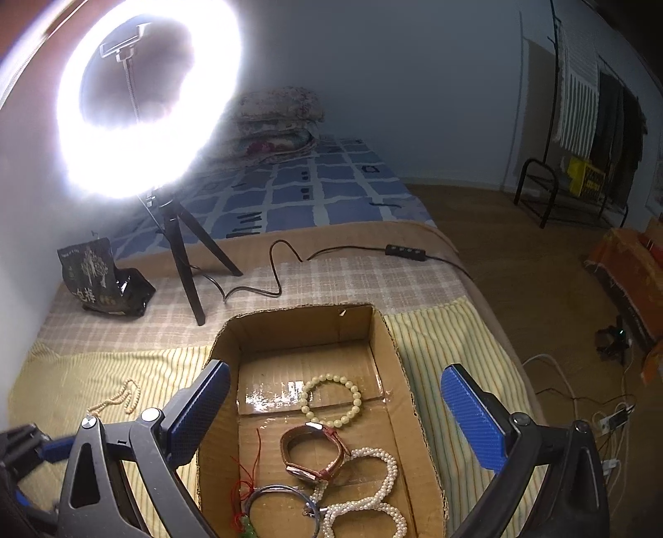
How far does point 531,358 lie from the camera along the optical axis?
1.939ft

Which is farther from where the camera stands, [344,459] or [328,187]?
[328,187]

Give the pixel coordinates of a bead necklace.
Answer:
(118, 397)

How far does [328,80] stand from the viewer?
1.066 meters

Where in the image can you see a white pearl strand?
(372, 492)

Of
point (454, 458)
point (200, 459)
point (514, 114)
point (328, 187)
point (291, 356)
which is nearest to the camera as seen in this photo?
point (200, 459)

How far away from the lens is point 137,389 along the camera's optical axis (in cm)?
24.3

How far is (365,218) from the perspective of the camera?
54.8 centimetres

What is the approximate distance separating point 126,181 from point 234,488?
36.0cm

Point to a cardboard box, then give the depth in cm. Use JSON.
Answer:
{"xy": [398, 356], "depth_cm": 21.3}

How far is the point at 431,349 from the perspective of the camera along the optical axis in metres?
0.279

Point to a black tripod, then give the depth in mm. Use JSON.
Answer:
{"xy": [182, 264], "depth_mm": 306}

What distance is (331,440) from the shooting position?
19.7cm

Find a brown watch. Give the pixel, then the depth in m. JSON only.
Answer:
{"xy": [312, 452], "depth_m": 0.204}

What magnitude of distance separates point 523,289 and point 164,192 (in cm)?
113.7

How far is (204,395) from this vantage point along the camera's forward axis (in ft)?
0.270

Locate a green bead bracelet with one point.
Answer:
(331, 399)

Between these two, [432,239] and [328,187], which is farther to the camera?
[328,187]

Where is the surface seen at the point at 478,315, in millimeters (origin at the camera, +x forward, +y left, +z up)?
(305, -197, -38)

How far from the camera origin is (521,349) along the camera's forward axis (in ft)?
2.076

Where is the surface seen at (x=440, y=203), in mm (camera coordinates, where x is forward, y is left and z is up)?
(1333, -620, 487)

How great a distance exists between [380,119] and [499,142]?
907 millimetres

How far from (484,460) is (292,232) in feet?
1.581
